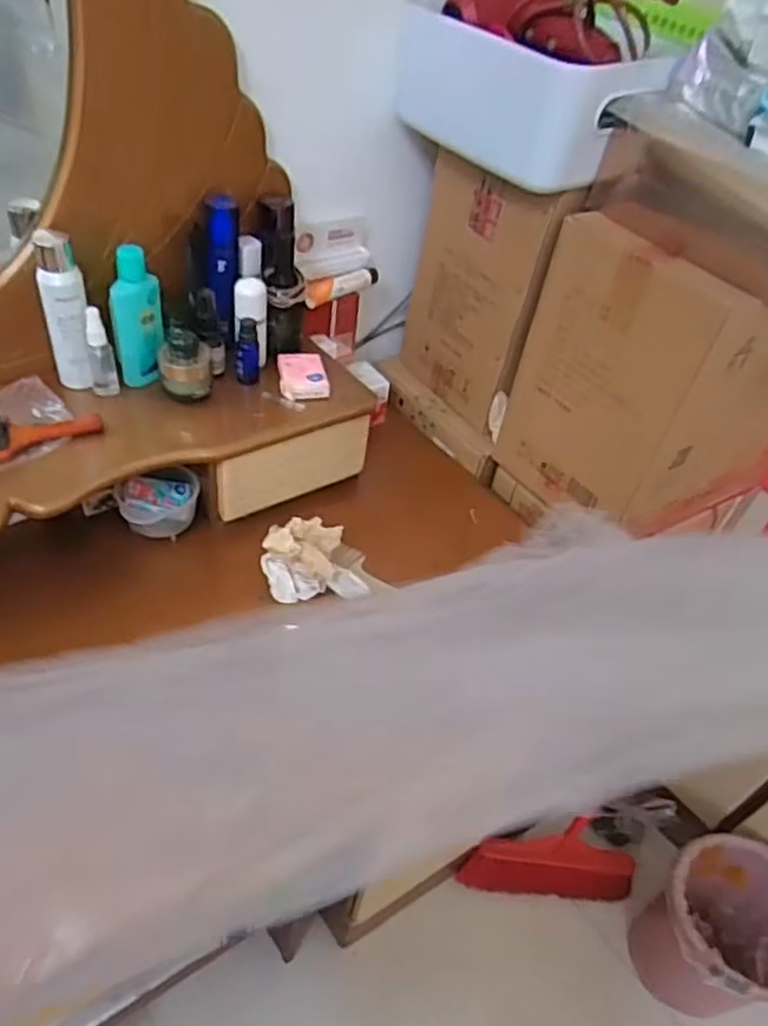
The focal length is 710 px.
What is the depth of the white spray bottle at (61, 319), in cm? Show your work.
Edges: (48, 229), (83, 390)
Physical size ≈ 18.7 cm
Apparent size = √((83 − 48)² + (390 − 229)²) = 165 px
Depth = focal length × physical size / apparent size = 710 × 18.7 / 165 = 80.5 cm
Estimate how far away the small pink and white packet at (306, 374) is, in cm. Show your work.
Edges: (278, 383), (330, 383)
Physical size ≈ 6.4 cm
Apparent size = 330 − 278 = 52 px
Depth = focal length × physical size / apparent size = 710 × 6.4 / 52 = 87.4 cm
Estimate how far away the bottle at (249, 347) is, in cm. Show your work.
Edges: (245, 317), (248, 385)
Physical size ≈ 8.4 cm
Apparent size = √((248 − 245)² + (385 − 317)²) = 68 px
Depth = focal length × physical size / apparent size = 710 × 8.4 / 68 = 87.7 cm
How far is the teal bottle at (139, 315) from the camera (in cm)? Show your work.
Edges: (129, 243), (143, 388)
Physical size ≈ 16.9 cm
Apparent size = √((143 − 129)² + (388 − 243)²) = 146 px
Depth = focal length × physical size / apparent size = 710 × 16.9 / 146 = 82.2 cm
